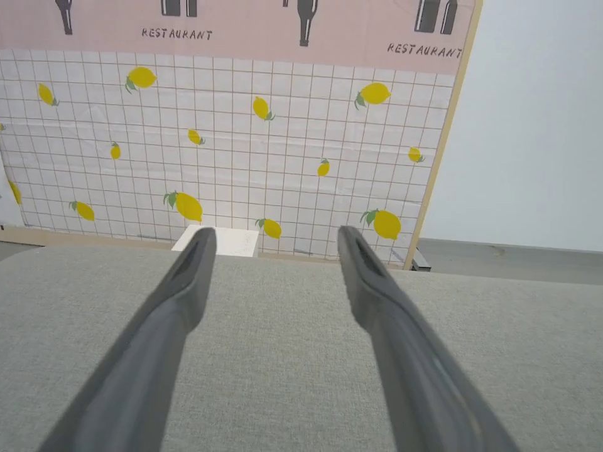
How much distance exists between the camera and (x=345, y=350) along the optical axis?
28.7 cm

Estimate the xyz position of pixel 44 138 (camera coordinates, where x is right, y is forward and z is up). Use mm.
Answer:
(-752, 802, 258)

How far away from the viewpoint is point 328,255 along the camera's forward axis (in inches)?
39.38

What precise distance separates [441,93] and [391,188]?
0.871ft

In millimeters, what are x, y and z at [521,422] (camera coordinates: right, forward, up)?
(163, 244, -146)

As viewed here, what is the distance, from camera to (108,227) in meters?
0.943

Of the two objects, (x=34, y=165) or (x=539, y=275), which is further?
(x=539, y=275)

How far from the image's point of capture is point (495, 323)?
1.157 ft

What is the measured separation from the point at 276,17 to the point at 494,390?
0.790m

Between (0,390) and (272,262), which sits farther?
(272,262)

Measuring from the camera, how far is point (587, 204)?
3.761ft

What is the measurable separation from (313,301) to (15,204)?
111.4cm

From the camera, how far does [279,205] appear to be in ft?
3.014

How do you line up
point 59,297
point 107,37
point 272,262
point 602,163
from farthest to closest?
point 602,163
point 107,37
point 272,262
point 59,297

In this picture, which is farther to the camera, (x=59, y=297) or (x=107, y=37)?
(x=107, y=37)

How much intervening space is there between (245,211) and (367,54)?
524 millimetres

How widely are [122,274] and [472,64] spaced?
3.455 feet

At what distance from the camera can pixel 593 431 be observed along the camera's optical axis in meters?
0.244

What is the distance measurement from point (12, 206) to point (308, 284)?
110.3 cm

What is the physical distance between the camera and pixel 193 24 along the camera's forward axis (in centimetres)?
69.5

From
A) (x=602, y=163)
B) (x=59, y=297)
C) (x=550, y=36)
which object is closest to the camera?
(x=59, y=297)

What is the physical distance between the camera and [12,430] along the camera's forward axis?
0.184 m

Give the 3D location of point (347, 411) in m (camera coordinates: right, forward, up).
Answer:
(0.033, 0.234, -0.136)
